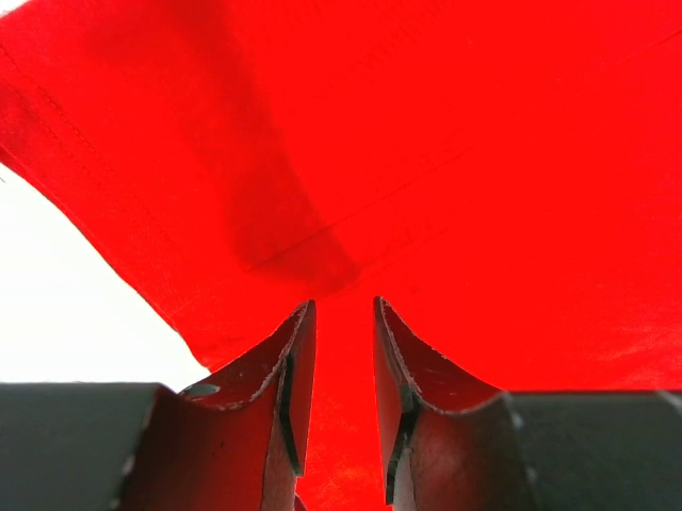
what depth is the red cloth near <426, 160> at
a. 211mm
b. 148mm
b.
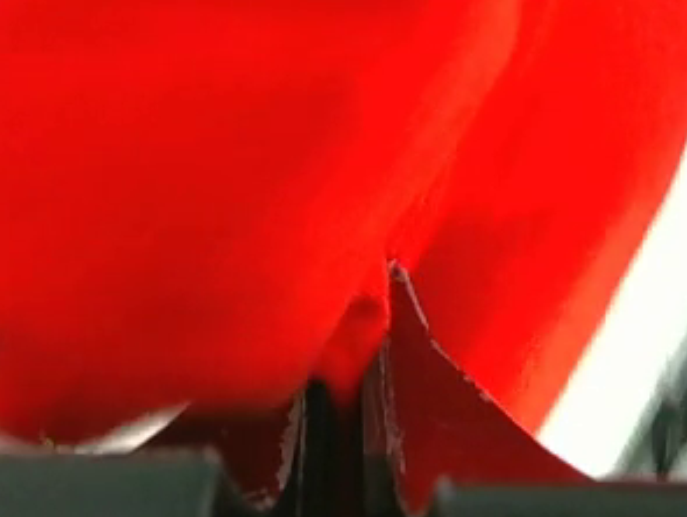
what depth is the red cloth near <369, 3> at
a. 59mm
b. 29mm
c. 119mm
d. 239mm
c.
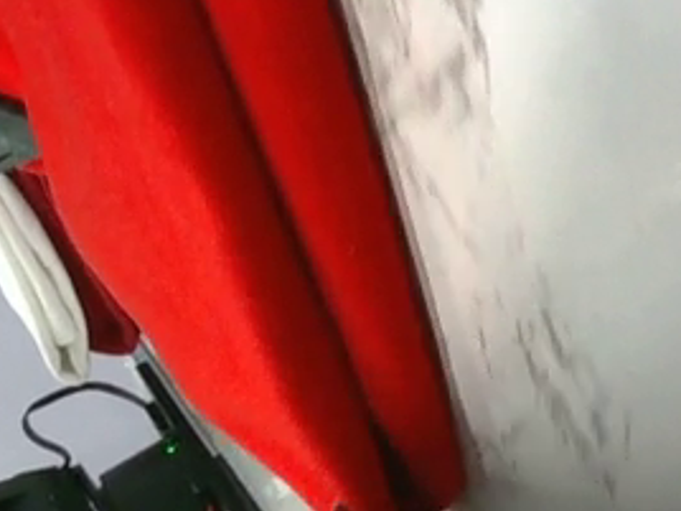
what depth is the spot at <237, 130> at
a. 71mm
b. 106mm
b.
